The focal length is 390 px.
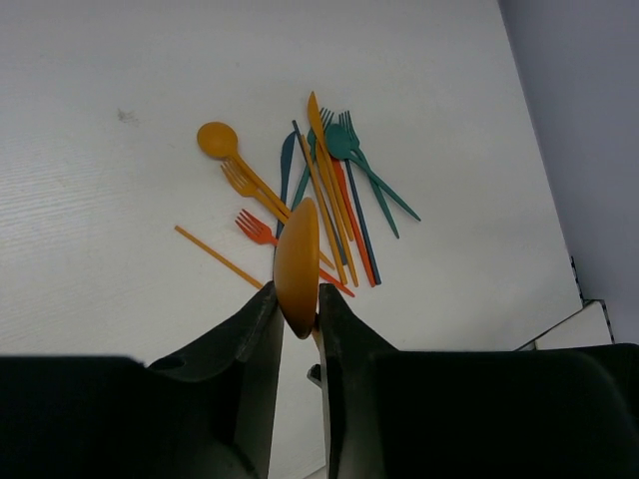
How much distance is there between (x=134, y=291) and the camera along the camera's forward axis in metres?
0.385

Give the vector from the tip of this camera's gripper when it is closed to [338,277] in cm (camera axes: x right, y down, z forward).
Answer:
(3.4, 2.3, 33.0)

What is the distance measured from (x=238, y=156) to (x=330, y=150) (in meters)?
0.117

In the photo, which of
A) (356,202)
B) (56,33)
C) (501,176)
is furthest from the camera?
(501,176)

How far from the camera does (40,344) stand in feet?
1.146

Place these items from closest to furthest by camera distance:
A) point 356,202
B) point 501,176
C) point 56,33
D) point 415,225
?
point 56,33 < point 356,202 < point 415,225 < point 501,176

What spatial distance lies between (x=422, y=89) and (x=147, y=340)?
48.6 cm

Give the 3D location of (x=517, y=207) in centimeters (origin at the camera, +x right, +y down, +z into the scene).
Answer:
(32.4, -6.2, 62.1)

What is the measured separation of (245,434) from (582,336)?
75.4 centimetres

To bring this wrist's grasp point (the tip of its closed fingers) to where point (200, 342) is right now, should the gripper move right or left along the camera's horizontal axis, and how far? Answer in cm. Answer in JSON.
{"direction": "left", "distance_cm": 2.1}

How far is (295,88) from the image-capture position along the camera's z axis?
0.476m

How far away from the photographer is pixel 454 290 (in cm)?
55.3

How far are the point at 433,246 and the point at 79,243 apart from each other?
428 millimetres

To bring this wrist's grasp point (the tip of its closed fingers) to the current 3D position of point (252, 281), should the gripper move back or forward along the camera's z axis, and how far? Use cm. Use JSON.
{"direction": "forward", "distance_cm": 28.2}

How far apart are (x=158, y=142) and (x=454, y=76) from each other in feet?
1.454

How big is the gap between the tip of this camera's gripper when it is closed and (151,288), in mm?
291

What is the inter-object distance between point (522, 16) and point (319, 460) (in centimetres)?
76.5

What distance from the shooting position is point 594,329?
26.43 inches

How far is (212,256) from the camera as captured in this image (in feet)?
1.373

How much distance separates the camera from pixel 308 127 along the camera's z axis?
47.8 centimetres

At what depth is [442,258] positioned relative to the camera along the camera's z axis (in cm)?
54.9

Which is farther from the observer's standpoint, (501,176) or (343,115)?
(501,176)

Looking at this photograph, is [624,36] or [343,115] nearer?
[343,115]

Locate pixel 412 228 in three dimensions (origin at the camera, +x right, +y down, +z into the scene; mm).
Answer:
(132, -24, 532)

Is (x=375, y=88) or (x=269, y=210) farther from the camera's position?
(x=375, y=88)

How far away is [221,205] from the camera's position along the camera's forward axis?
42.7 cm

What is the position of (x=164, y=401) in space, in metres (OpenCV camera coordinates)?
(-0.018, 0.018, 0.045)
